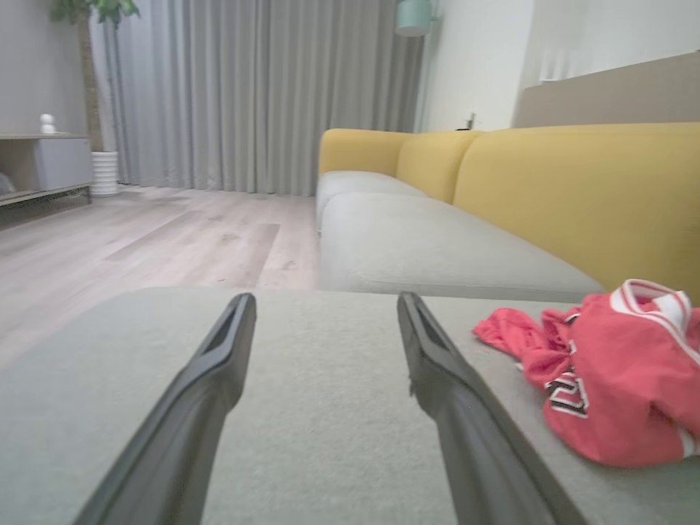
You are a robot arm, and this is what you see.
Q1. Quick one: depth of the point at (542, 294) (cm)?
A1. 71.0

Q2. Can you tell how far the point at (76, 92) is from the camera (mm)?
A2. 2805

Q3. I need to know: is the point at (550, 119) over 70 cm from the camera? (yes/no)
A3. Yes.

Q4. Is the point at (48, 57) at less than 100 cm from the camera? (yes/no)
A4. No.

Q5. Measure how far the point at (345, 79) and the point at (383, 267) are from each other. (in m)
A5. 3.367

